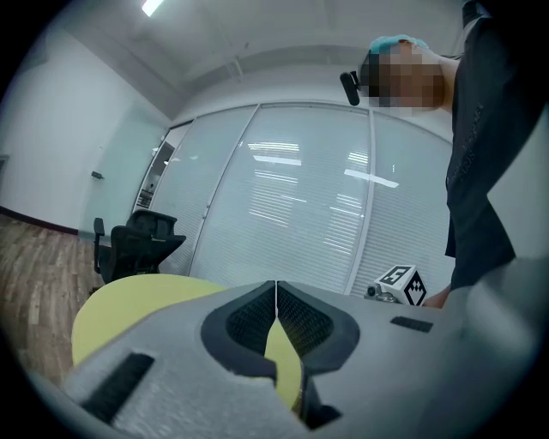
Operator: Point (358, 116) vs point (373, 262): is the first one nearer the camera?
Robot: no
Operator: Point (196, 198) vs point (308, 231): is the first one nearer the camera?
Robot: no
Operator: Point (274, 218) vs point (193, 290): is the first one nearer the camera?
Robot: no
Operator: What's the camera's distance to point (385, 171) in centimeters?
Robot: 70.0
